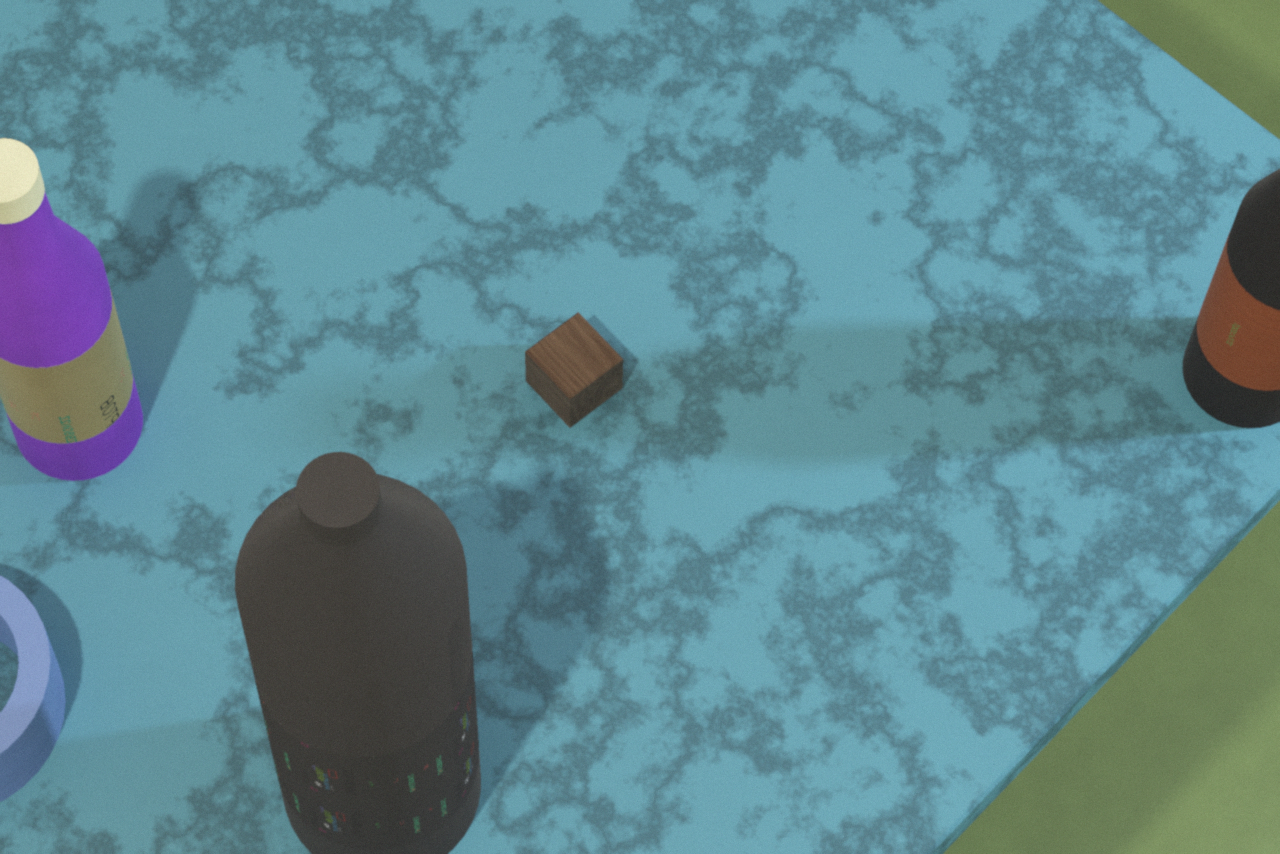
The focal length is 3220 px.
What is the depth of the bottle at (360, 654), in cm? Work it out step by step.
Real span ~ 8.6 cm
Edge pixels: (251, 662), (471, 647)
Apparent span = sqrt((471 - 251)**2 + (662 - 647)**2) = 221 px
Depth = focal length * real span / apparent span = 3220 * 8.6 / 221 = 125.3 cm
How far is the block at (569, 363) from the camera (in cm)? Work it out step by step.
Real span ~ 4.1 cm
Edge pixels: (547, 335), (600, 404)
Apparent span = sqrt((600 - 547)**2 + (404 - 335)**2) = 87 px
Depth = focal length * real span / apparent span = 3220 * 4.1 / 87 = 151.7 cm
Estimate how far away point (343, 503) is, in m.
1.149
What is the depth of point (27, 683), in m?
1.397
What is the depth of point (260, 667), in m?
1.234
